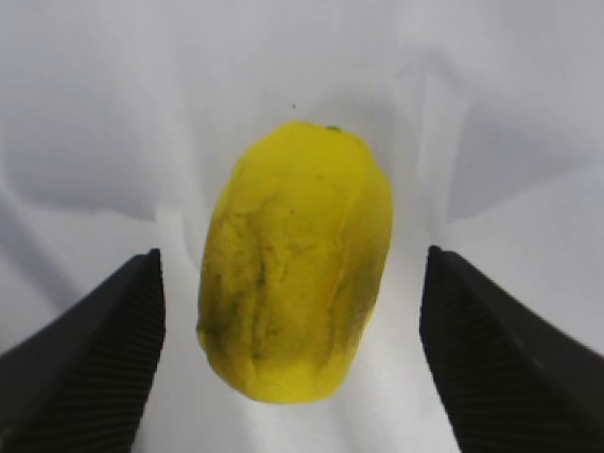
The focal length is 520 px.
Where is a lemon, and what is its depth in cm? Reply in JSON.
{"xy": [293, 263], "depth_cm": 10.6}
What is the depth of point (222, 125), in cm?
15.1
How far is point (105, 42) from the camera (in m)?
0.16
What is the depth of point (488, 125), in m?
0.14
